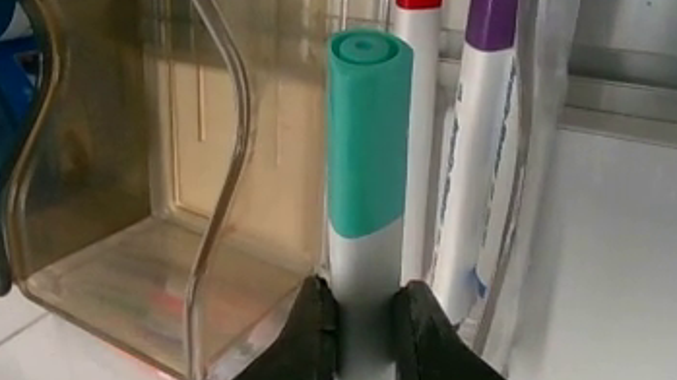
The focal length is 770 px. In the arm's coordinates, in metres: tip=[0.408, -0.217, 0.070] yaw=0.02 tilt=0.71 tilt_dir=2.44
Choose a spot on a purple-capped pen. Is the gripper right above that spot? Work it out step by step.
Purple-capped pen: at (483, 76)
Spot straight below the gripper: (517, 171)
Gap right in the picture ≈ -0.009 m
Gap up in the picture ≈ 0.026 m
Picture right, in the arm's axes = (cos(yaw), sin(yaw)) = (cos(0.02), sin(0.02)) = (1.000, 0.020)
Picture up, in the arm's axes = (-sin(yaw), cos(yaw)) = (-0.020, 1.000)
Move = gap right × picture right + gap up × picture up = -0.009 × (1.000, 0.020) + 0.026 × (-0.020, 1.000) = (-0.010, 0.026) m
New position = tip + move = (0.408, -0.217) + (-0.010, 0.026) = (0.398, -0.191) m
Distance to move = √((-0.010)² + 0.026²) = 0.028 m
Lined up (within 0.02 m)? 0.028 ≥ 0.02, so no
